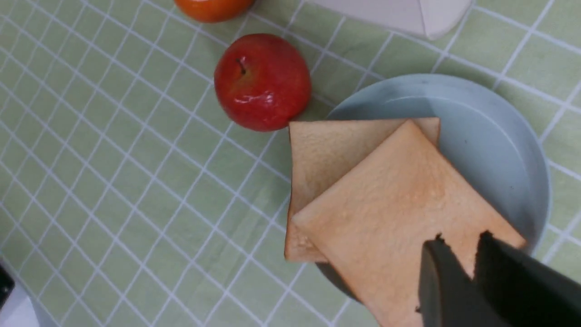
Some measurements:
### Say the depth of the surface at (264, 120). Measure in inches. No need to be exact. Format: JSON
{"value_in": 13}

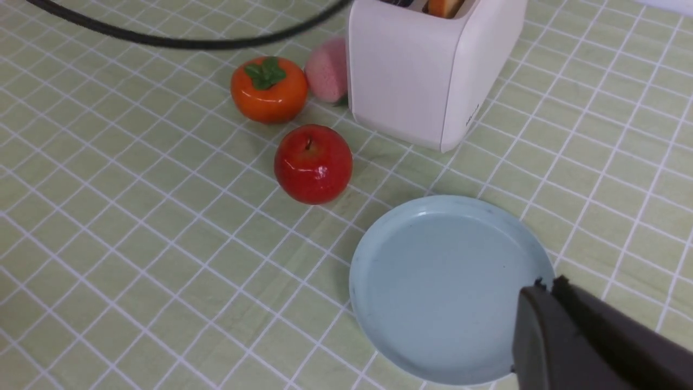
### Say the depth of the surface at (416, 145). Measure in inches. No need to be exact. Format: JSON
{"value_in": 23}

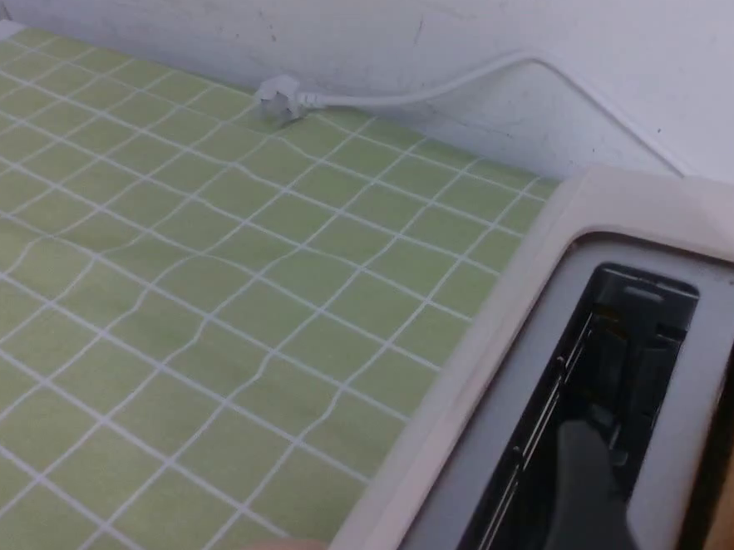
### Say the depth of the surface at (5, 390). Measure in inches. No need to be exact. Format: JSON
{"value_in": 17}

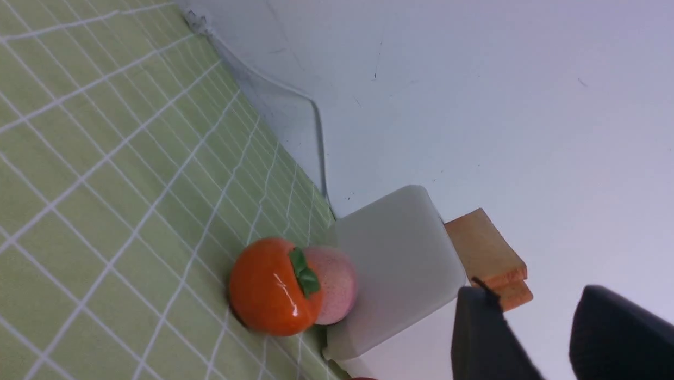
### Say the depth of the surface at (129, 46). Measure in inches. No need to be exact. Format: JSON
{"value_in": 19}

